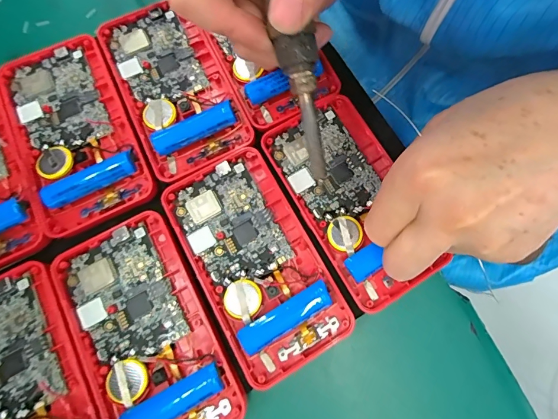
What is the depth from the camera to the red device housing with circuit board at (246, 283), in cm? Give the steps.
Edges: (206, 167), (309, 362)
True span across the line of sight ≈ 12.2 cm
Span in the image = sqrt((309 - 206)^2 + (362 - 167)^2) = 221 px
Focal length ≈ 370 px
Depth = focal length * true span / span in the image = 370 * 12.2 / 221 = 20.4 cm
